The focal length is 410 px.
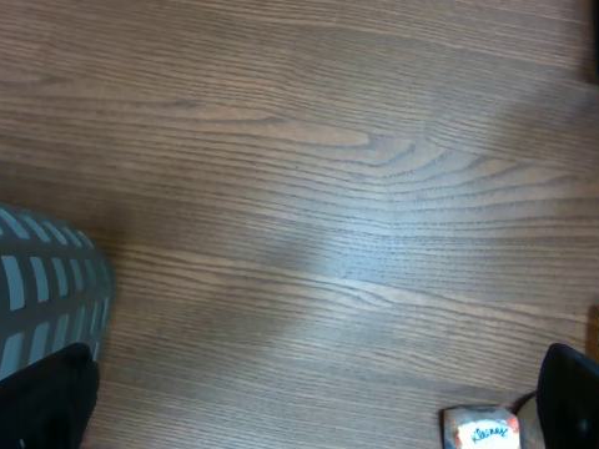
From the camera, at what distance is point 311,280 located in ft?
1.10

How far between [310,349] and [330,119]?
19.2 cm

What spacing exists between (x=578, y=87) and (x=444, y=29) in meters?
0.13

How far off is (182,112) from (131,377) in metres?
0.22

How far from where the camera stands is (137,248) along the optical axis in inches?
12.96

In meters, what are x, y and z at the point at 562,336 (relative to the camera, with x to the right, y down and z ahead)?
(0.224, 0.095, 0.343)

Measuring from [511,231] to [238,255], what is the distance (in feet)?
0.76

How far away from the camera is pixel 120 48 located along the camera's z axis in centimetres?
33.6

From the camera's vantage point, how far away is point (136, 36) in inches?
13.27

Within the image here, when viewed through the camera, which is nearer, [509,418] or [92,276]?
[92,276]

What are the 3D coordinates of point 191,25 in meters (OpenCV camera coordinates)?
(-0.091, -0.168, 0.340)

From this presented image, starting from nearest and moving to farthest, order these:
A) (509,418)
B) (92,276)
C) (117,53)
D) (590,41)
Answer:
(92,276) → (509,418) → (117,53) → (590,41)

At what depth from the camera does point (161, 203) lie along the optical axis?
1.088 ft

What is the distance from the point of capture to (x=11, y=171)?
32.7cm

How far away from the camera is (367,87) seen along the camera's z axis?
1.131 ft

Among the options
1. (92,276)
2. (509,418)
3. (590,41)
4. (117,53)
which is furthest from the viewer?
(590,41)

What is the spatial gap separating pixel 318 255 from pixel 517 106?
0.707 ft

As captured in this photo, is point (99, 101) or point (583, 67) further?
point (583, 67)

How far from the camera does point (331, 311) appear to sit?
13.16 inches

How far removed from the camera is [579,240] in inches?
13.69

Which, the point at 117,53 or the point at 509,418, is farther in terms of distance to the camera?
the point at 117,53

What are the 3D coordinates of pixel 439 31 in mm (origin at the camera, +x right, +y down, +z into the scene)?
(122, -167, 351)

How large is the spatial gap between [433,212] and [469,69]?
130 millimetres
